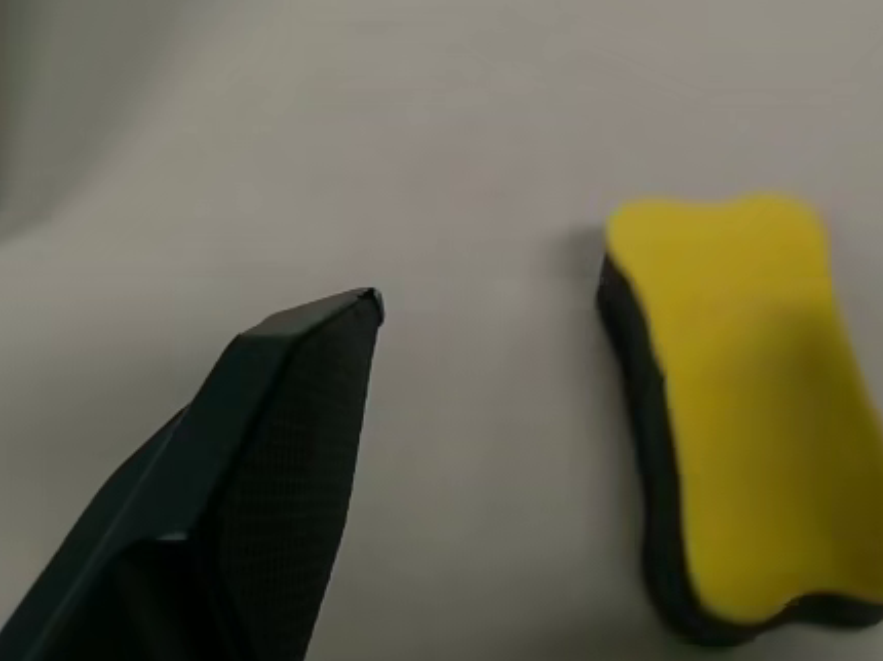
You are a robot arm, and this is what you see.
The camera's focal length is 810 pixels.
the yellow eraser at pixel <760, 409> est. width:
1.4 inches
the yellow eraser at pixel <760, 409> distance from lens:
4.5 inches
